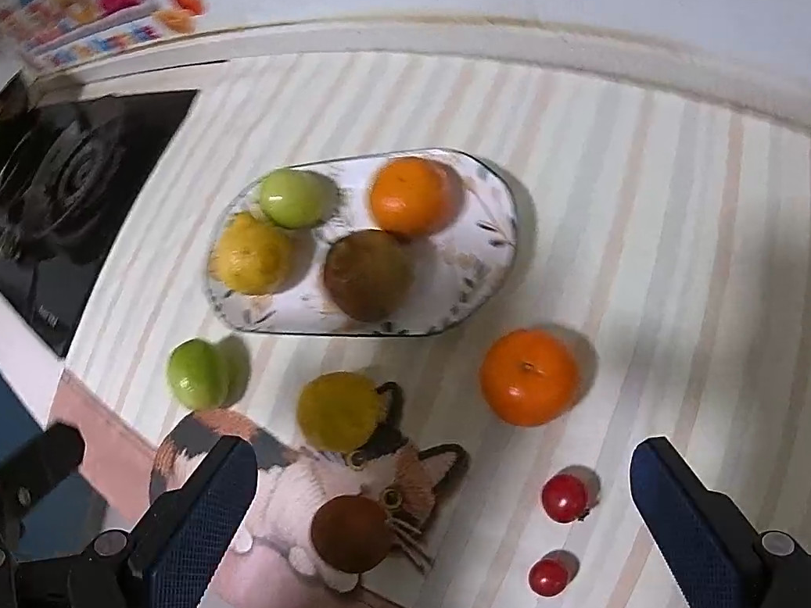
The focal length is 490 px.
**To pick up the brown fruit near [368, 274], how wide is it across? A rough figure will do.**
6 cm

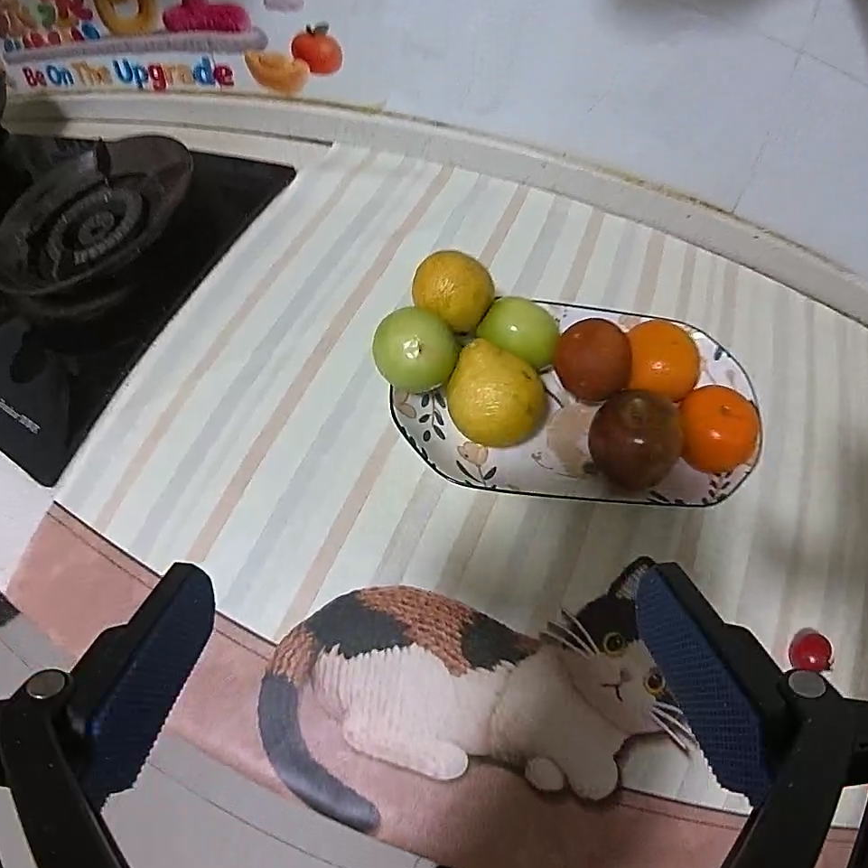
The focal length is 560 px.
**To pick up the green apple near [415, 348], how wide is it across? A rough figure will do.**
5 cm

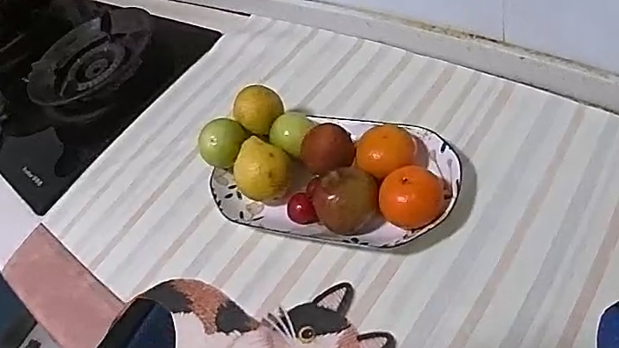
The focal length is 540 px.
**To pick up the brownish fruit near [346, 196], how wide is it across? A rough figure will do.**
6 cm

